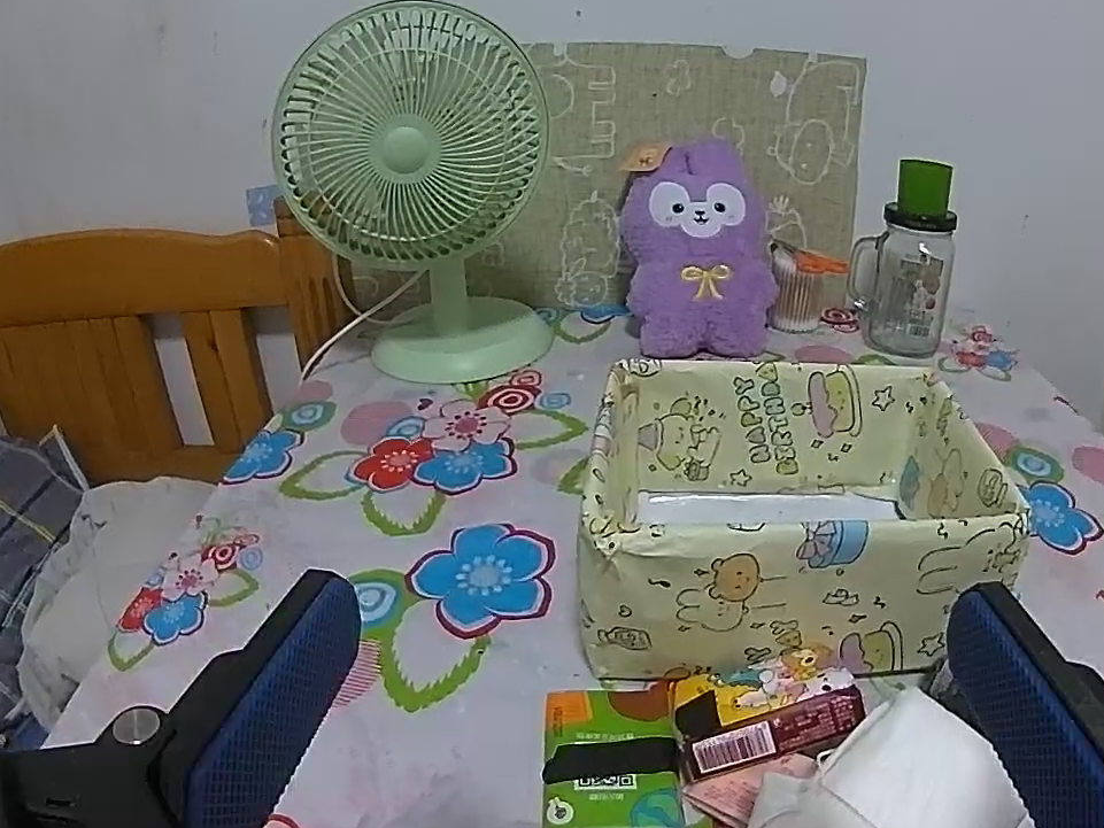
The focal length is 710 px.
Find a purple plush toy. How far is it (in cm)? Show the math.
Position in the image: (703, 260)
Endpoints: (630, 261), (768, 242)
Size in pixels = sqrt((768 - 630)^2 + (261 - 242)^2) = 139 px
Actual size ≈ 13.2 cm
Depth = focal length * actual size / size in pixels = 710 * 13.2 / 139 = 67.4 cm
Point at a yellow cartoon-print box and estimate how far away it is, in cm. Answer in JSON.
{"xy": [795, 557], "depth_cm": 27.1}
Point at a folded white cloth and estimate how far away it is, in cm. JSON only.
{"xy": [886, 825], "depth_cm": 18.3}
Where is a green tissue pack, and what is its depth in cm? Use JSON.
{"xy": [607, 764], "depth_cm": 24.6}
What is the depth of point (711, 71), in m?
0.677
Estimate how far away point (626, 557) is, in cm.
26.7
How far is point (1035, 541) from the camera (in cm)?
40.0
